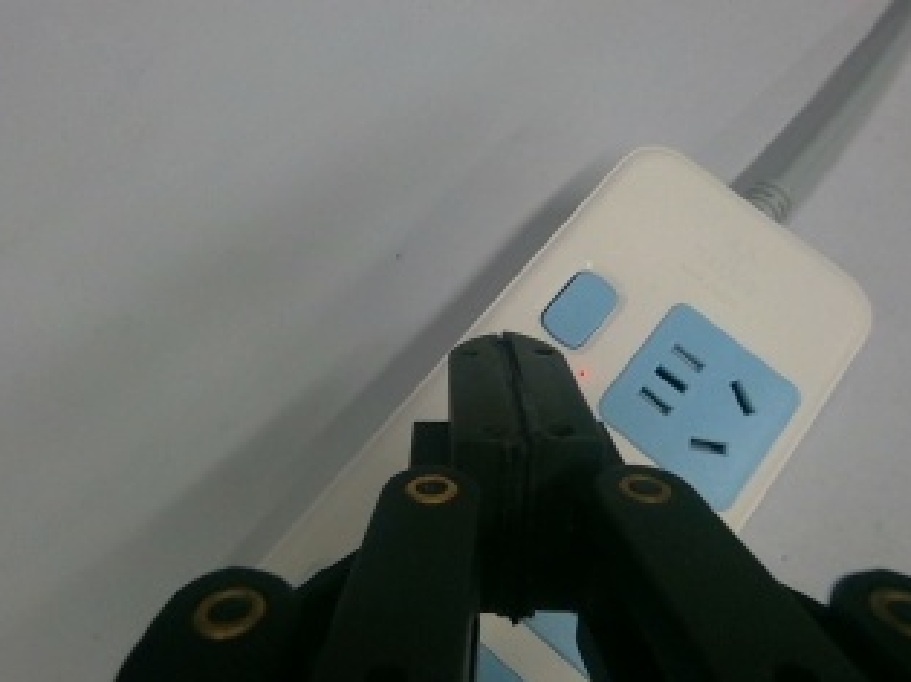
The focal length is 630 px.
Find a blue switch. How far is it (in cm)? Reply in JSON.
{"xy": [576, 313], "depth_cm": 14.4}
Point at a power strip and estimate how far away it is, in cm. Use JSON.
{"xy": [704, 319], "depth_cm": 14.4}
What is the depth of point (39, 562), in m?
0.151
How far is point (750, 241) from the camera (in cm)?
15.1
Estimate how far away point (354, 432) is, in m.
0.162
